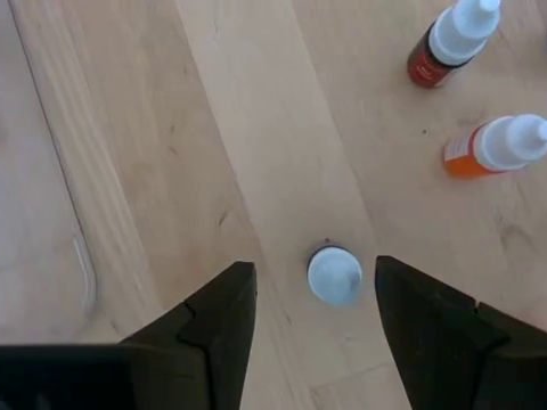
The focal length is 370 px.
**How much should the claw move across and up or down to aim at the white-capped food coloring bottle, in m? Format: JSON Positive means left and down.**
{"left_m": -0.006, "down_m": 0.003}

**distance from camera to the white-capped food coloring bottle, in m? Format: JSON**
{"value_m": 0.113}

